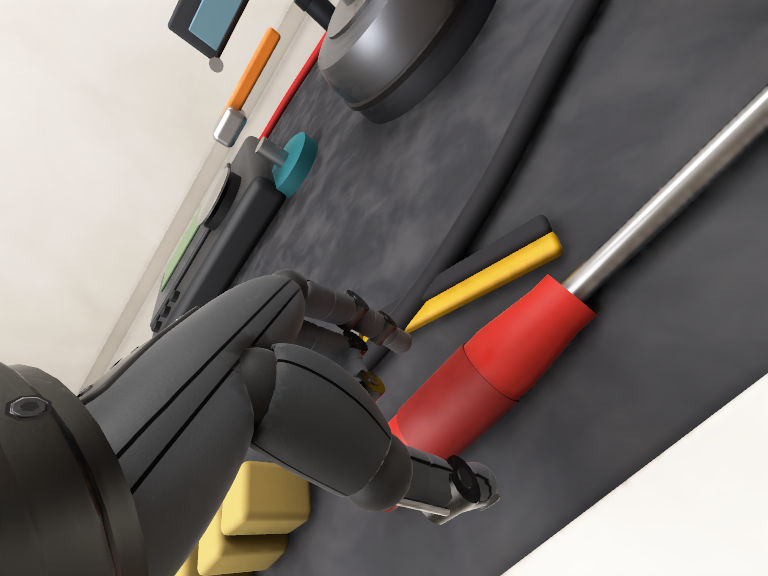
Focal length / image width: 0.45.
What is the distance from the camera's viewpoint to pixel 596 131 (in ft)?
0.609

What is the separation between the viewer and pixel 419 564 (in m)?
0.168

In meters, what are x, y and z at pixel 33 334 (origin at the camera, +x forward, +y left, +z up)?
(1.369, 1.340, -0.178)

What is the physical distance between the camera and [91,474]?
4.3 centimetres

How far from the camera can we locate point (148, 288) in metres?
1.414

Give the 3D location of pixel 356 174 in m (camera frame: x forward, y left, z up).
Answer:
(0.387, 0.030, 0.123)

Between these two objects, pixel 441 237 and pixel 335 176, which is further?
pixel 335 176

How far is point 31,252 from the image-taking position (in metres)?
1.216

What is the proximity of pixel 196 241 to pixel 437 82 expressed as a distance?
487mm

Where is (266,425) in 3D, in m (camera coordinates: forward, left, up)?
(0.074, 0.024, -0.028)

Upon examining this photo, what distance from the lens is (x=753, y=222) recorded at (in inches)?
4.92

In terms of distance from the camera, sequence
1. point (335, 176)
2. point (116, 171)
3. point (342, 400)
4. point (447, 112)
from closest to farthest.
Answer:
1. point (342, 400)
2. point (447, 112)
3. point (335, 176)
4. point (116, 171)

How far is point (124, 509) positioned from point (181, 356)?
0.029 meters

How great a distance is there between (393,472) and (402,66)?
1.081 ft

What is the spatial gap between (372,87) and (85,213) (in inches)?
52.06

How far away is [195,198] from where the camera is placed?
1.289 metres

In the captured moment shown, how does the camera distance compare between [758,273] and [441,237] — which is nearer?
[758,273]

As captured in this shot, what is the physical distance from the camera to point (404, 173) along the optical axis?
31.3 cm

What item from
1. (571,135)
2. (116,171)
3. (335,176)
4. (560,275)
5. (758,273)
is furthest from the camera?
(116,171)

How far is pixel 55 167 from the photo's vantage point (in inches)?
43.73

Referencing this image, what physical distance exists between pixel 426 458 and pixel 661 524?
7.7cm

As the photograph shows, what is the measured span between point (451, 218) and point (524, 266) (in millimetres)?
79
